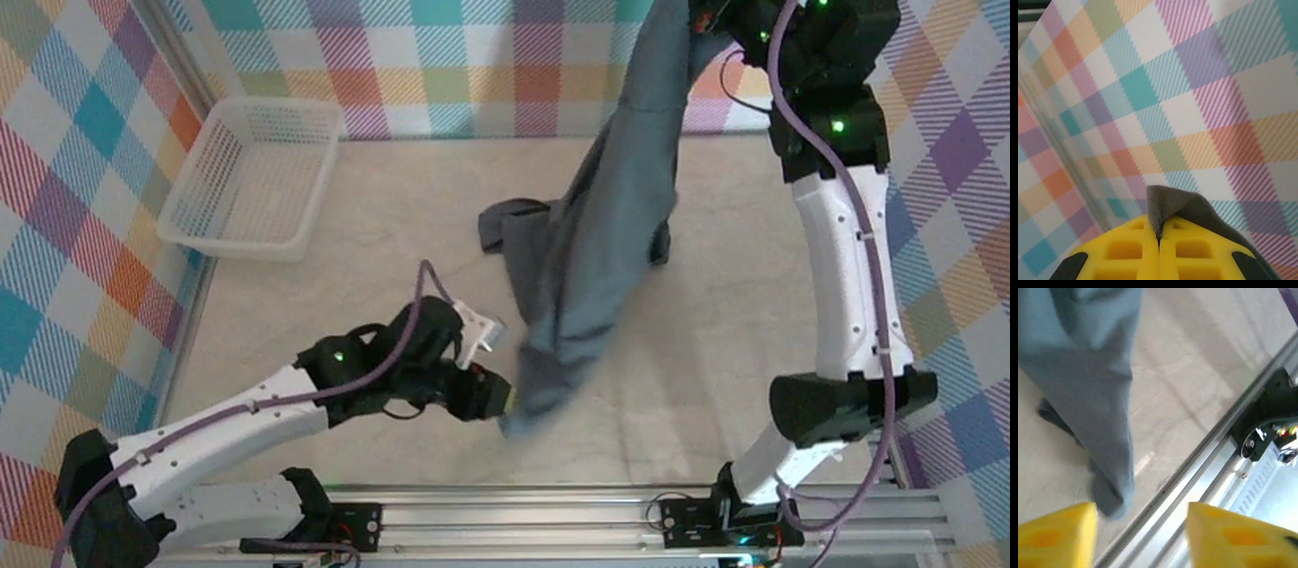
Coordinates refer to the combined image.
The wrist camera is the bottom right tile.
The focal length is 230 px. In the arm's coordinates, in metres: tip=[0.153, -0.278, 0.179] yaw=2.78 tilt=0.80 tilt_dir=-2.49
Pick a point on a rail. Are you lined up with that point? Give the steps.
Rail: pixel (1219, 438)
Going straight down, the gripper lands at: (1062, 491)
Error right in the image ≈ 0.213 m
Error up in the image ≈ 0.065 m
Image right, in the arm's axes = (cos(yaw), sin(yaw)) = (cos(2.78), sin(2.78)) = (-0.935, 0.354)
Image up, in the arm's axes = (-sin(yaw), cos(yaw)) = (-0.354, -0.935)
Move = error right · image right + error up · image up = 0.213 · (-0.935, 0.354) + 0.065 · (-0.354, -0.935) = (-0.222, 0.015) m
Goal = tip + move = (0.153, -0.278) + (-0.222, 0.015) = (-0.069, -0.263) m
Distance to move = √((-0.222)² + 0.015²) = 0.223 m
Lined up (within 0.02 m)? 0.223 ≥ 0.02, so no
